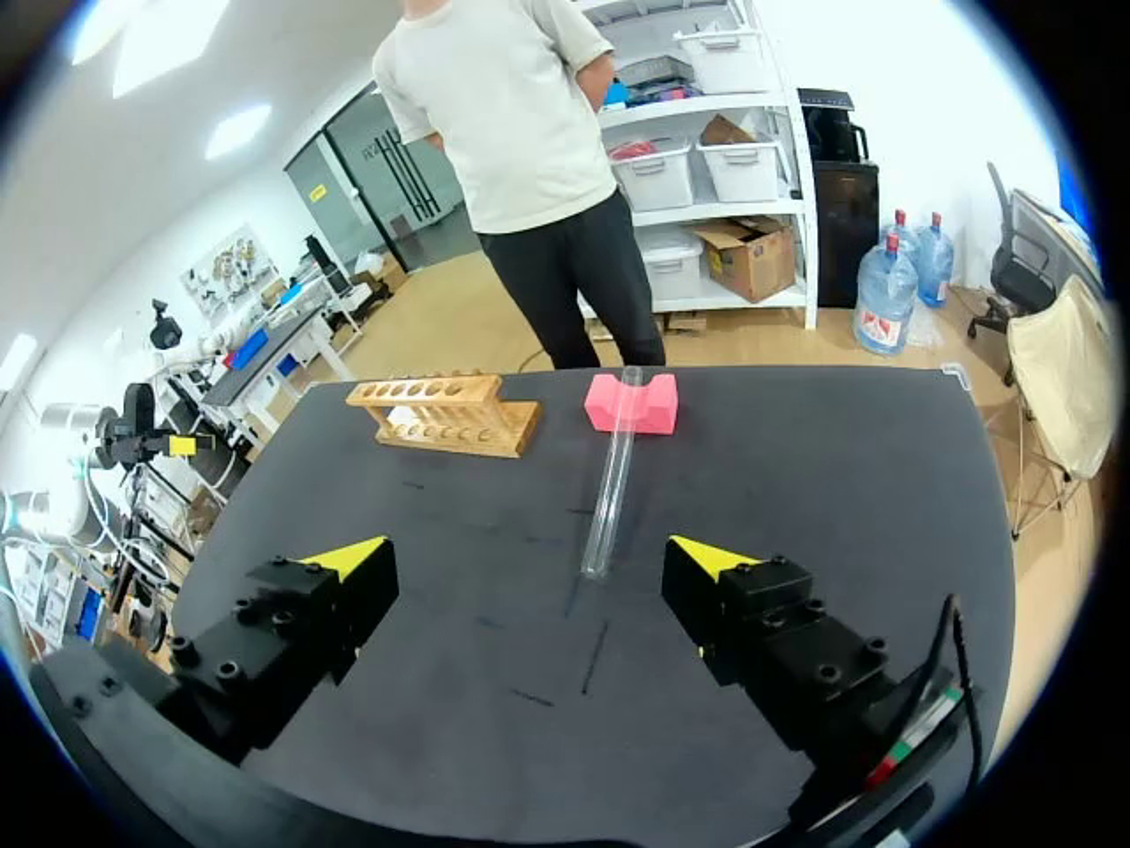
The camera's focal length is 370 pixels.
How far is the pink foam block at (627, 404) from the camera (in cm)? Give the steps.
True size ≈ 8.5 cm
Edge pixels: (585, 404), (677, 404)
Apparent size = 677 − 585 = 92 px
Distance = focal length × true size / apparent size = 370 × 8.5 / 92 = 34.2 cm
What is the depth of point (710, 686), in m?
0.175
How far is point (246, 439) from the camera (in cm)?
261.2
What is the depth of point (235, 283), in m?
3.393
